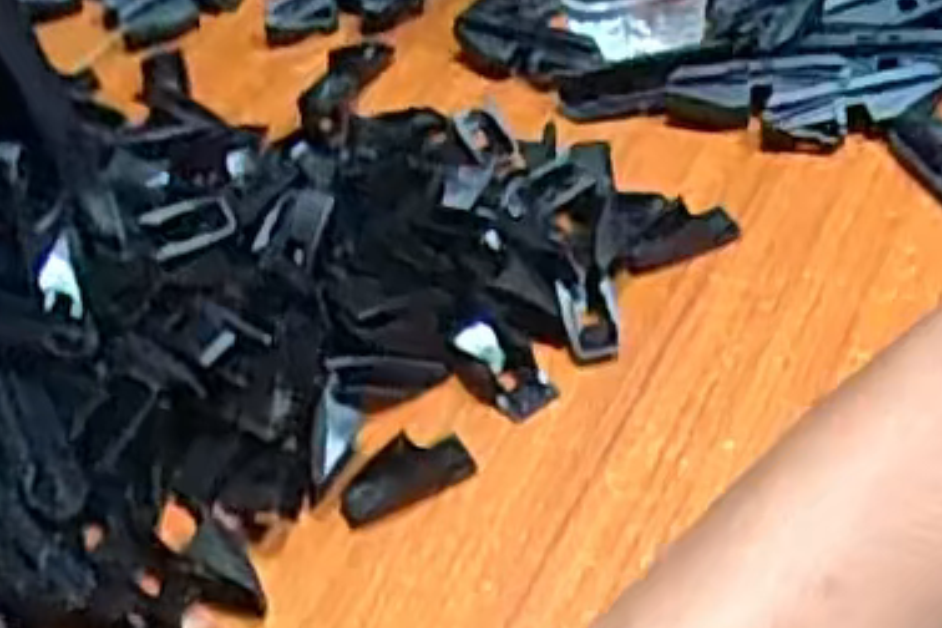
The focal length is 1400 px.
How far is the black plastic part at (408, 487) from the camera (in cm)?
44.5
